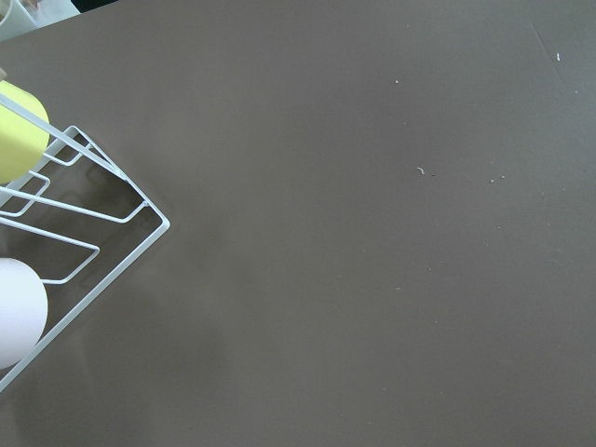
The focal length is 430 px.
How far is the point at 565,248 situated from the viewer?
1.196ft

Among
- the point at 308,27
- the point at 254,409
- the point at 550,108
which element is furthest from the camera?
the point at 308,27

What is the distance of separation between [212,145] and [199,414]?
0.779 feet

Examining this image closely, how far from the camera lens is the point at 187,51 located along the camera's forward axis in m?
0.424

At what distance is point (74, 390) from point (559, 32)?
543 mm

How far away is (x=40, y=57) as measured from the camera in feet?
1.430

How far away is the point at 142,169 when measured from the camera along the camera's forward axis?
16.00 inches

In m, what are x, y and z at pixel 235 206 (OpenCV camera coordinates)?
(-0.057, -0.018, 0.393)

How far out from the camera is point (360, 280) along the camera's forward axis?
1.223ft

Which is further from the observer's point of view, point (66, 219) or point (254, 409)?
point (66, 219)

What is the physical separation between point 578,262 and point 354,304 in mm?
191

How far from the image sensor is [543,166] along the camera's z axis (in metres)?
0.378

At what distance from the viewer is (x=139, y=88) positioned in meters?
0.421

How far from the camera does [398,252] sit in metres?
0.375

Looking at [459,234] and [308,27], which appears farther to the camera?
[308,27]

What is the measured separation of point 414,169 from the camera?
0.386m

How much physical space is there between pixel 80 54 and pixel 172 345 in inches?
11.87

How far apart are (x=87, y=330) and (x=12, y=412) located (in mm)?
94

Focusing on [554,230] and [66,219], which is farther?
[66,219]

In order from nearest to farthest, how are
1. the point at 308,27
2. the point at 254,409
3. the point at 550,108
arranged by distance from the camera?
the point at 254,409, the point at 550,108, the point at 308,27

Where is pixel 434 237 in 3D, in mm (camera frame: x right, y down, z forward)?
(118, 9, 375)

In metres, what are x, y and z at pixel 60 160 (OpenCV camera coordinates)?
(-0.213, -0.059, 0.388)

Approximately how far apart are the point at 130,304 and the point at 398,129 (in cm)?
28.7
